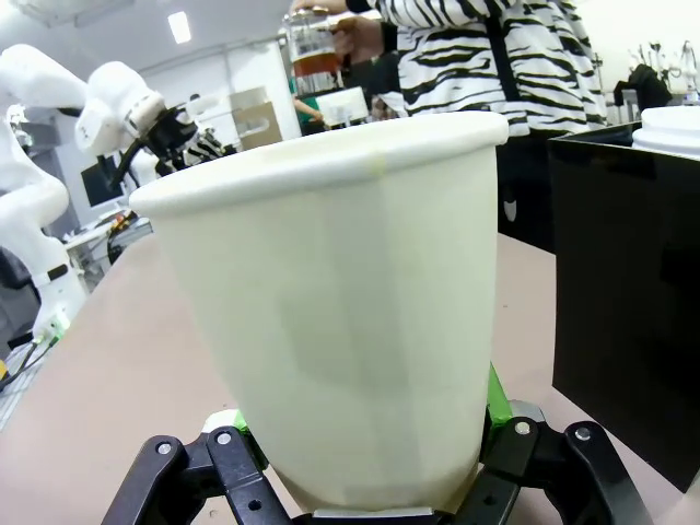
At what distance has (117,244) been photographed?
2.134 meters

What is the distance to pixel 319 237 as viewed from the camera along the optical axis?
6.0 cm

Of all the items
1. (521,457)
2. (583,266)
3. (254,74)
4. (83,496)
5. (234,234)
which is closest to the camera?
(234,234)

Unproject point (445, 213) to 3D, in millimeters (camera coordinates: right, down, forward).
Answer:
(16, -9, 64)

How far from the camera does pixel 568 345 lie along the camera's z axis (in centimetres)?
18.3

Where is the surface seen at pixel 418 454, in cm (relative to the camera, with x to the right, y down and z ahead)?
(1.6, 4.2, 8.5)

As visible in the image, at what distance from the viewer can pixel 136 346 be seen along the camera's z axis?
396mm

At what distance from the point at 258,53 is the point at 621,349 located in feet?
22.103

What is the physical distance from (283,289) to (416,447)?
49 millimetres

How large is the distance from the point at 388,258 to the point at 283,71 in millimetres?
6708

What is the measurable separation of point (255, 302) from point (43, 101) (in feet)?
2.992

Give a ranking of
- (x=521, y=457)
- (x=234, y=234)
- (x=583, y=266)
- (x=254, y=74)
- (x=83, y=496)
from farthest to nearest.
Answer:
(x=254, y=74), (x=83, y=496), (x=583, y=266), (x=521, y=457), (x=234, y=234)

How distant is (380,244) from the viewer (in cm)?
6.1

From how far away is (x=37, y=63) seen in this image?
0.551m

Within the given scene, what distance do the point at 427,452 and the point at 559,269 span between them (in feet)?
0.421

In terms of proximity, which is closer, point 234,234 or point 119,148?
point 234,234

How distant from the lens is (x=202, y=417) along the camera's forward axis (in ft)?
0.859

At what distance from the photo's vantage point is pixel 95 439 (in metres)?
0.254

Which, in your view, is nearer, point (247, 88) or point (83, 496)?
point (83, 496)

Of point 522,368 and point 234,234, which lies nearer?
point 234,234

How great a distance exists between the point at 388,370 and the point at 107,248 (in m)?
2.558

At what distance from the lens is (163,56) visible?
190.82 inches

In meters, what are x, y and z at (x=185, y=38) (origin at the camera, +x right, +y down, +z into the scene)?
(-2.218, -3.123, 4.389)
